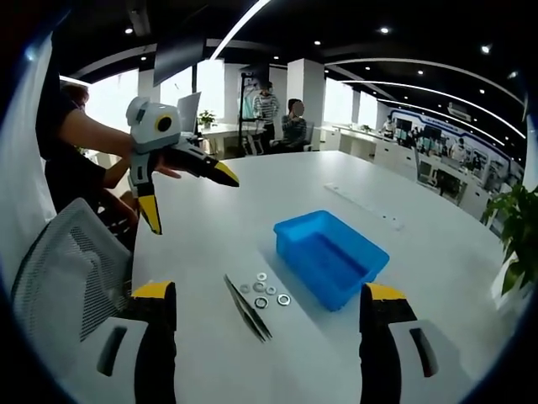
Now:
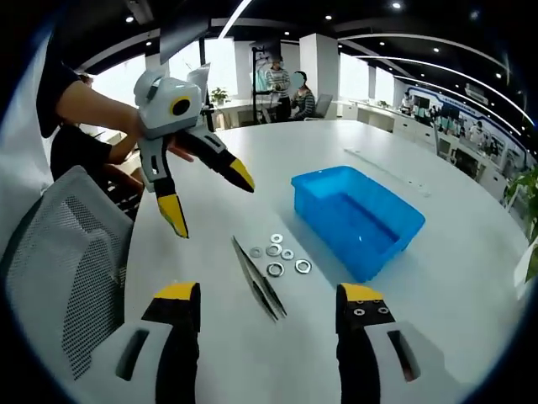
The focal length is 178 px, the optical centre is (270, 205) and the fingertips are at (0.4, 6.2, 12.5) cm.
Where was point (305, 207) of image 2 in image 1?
[285, 250]
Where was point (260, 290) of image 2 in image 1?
[250, 319]
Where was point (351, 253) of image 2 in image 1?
[322, 290]
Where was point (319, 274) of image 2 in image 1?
[297, 306]
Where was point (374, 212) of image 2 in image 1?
[345, 250]
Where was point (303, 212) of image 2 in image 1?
[283, 254]
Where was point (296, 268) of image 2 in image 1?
[278, 301]
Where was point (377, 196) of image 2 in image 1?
[347, 237]
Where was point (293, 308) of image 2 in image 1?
[277, 333]
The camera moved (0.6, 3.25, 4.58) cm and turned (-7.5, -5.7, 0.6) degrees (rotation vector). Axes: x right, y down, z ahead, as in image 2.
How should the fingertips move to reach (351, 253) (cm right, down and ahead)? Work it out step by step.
In image 1: (322, 290)
Lens distortion: noticeable, but triangulation still works here
Corrected for the turn = (322, 290) rotated by (7.5, 5.7, -0.6) degrees = (339, 265)
Shift in x = 339 − 351 = -12 px
Pixels from centre = 339 − 270 = 69 px
Depth = (focal length × move right − pixels from centre × move ahead) / shift = (178 × 0.6 − 69 × 4.58) / (-12) = (106.8 − 316.02) / (-12) = -209.22 / (-12) = 17.4 cm
Right of the camera ≈ 8.9 cm
Down from the camera ≈ 5.2 cm
Offset = (right, down, depth) − fingertips = (8.9, 5.2, 17.4) − (0.4, 6.2, 12.5) = (8.5, -1.0, 4.9) cm
Between the fingers? no
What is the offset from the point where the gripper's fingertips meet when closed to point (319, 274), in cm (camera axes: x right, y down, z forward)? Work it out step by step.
In image 1: (297, 306)
Lens distortion: too large to triangulate
Depth by eye ≈ 17.9 cm
Right of the camera ≈ 5.4 cm
Down from the camera ≈ 7.5 cm
Offset = (right, down, depth) − fingertips = (5.4, 7.5, 17.9) − (0.4, 6.2, 12.5) = (5.0, 1.3, 5.4) cm
Between the fingers? no
